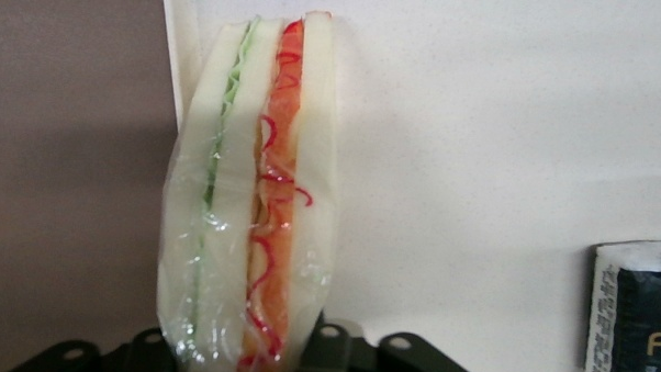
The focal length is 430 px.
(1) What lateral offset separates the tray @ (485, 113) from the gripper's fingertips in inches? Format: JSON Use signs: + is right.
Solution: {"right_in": 3.5}
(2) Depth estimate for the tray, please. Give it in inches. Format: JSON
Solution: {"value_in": 7.4}
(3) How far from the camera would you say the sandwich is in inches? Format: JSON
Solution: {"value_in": 4.9}
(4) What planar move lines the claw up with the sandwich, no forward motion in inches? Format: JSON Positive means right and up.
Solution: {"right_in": -0.2, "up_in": 1.9}
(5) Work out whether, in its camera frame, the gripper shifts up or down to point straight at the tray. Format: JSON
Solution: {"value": "up"}
